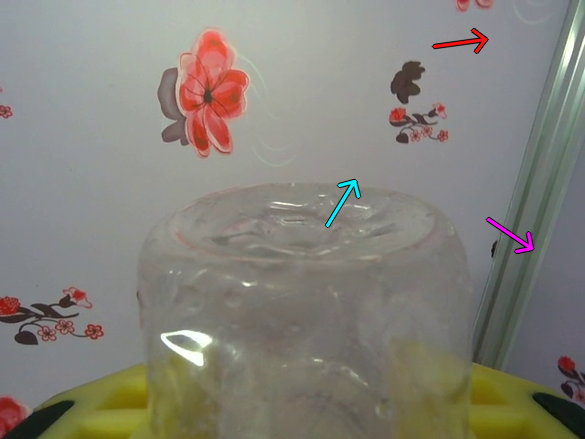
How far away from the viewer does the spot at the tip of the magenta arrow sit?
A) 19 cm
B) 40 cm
B) 40 cm
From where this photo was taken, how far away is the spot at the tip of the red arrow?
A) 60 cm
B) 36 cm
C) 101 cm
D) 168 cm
B) 36 cm
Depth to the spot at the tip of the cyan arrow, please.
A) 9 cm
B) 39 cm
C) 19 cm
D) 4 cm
B) 39 cm
